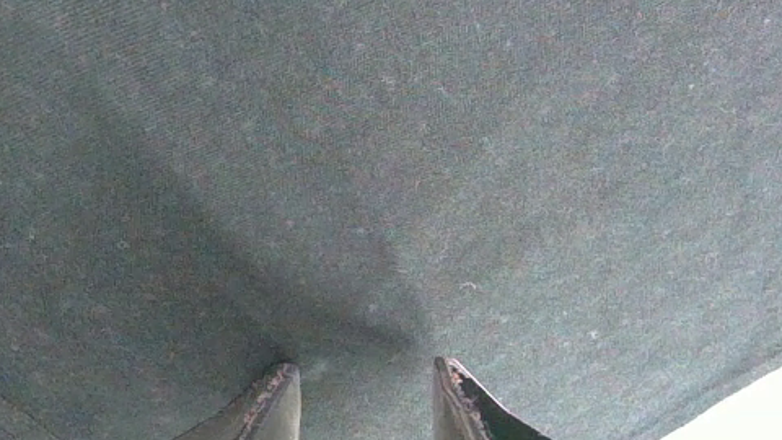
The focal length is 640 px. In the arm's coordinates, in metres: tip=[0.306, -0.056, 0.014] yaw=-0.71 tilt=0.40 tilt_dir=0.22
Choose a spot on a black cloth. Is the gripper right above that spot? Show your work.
Black cloth: pixel (158, 150)
Going straight down, the gripper lands at: (356, 363)
Gap right in the image ≈ -0.035 m
Gap up in the image ≈ 0.058 m
Image right, in the arm's axes = (cos(yaw), sin(yaw)) = (cos(-0.71), sin(-0.71)) = (0.758, -0.652)
Image up, in the arm's axes = (-sin(yaw), cos(yaw)) = (0.652, 0.758)
Move = gap right × image right + gap up × image up = -0.035 × (0.758, -0.652) + 0.058 × (0.652, 0.758) = (0.011, 0.067) m
Target = tip + move = (0.306, -0.056) + (0.011, 0.067) = (0.317, 0.011) m
Distance to move = √(0.011² + 0.067²) = 0.068 m
Lined up (within 0.02 m)? 0.068 ≥ 0.02, so no
